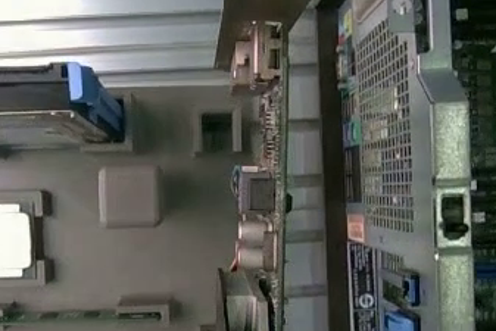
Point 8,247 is 0.020 meters above the table.
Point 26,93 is 0.154 meters above the table.
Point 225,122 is 0.021 meters above the table.
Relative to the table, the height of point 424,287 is 0.141 meters.
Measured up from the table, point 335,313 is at 0.000 meters.
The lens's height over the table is 0.409 meters.
